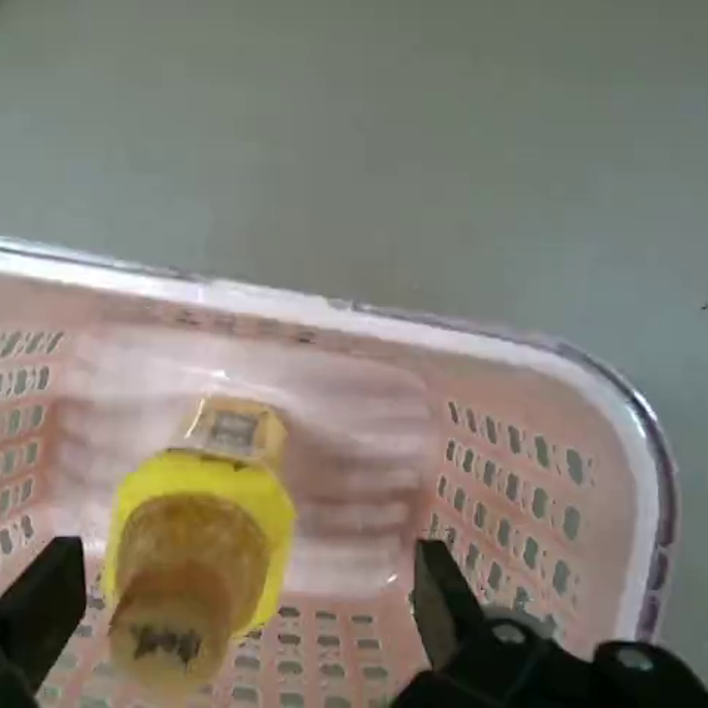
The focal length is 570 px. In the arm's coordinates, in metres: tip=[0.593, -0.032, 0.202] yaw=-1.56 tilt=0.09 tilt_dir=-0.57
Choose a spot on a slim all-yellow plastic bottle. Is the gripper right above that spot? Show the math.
Slim all-yellow plastic bottle: pixel (195, 558)
Going straight down, the gripper lands at: (253, 524)
Error right in the picture ~ -0.015 m
Error up in the picture ~ -0.002 m
Picture right, in the arm's axes = (cos(yaw), sin(yaw)) = (cos(-1.56), sin(-1.56)) = (0.011, -1.000)
Picture up, in the arm's axes = (-sin(yaw), cos(yaw)) = (1.000, 0.011)
Move = error right * picture right + error up * picture up = -0.015 * (0.011, -1.000) + (-0.002) * (1.000, 0.011) = (-0.002, 0.015) m
Goal = tip + move = (0.593, -0.032) + (-0.002, 0.015) = (0.591, -0.017) m
Length of the move = sqrt((-0.002)**2 + 0.015**2) = 0.015 m
Lined up (within 0.02 m)? 0.015 < 0.02, so yes
